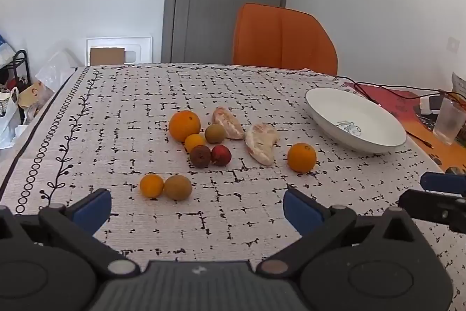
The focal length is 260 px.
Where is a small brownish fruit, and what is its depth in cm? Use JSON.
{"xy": [215, 132], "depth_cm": 34.0}
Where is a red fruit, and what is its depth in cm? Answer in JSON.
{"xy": [221, 156], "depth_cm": 30.0}
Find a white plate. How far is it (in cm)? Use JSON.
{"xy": [358, 123], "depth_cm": 43.7}
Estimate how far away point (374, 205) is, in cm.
25.9
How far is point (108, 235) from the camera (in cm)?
20.5
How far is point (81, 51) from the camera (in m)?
1.645
